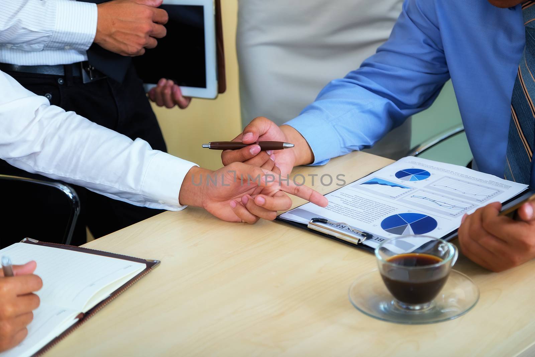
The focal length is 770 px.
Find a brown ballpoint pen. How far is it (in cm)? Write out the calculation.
Location: (240, 144)
Edge pixels: (202, 144), (293, 145)
Apparent size = √((293 - 202)² + (145 - 144)²) = 91 px
True size ≈ 13.5 cm
Distance = focal length × true size / apparent size = 770 × 13.5 / 91 = 114.2 cm
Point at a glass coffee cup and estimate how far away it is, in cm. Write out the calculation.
Location: (414, 269)
Edge pixels: (390, 292), (443, 240)
Apparent size = √((443 - 390)² + (292 - 240)²) = 74 px
True size ≈ 8.1 cm
Distance = focal length × true size / apparent size = 770 × 8.1 / 74 = 84.3 cm
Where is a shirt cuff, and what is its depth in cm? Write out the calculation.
Location: (165, 180)
Edge pixels: (160, 207), (171, 155)
Apparent size = √((171 - 160)² + (207 - 155)²) = 53 px
True size ≈ 7.7 cm
Distance = focal length × true size / apparent size = 770 × 7.7 / 53 = 111.9 cm
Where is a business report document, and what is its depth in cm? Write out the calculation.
Location: (410, 199)
Edge pixels: (281, 216), (525, 184)
Apparent size = √((525 - 281)² + (216 - 184)²) = 246 px
True size ≈ 33.7 cm
Distance = focal length × true size / apparent size = 770 × 33.7 / 246 = 105.5 cm
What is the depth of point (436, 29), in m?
1.315
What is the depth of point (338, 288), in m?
0.893
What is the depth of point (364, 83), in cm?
135.3
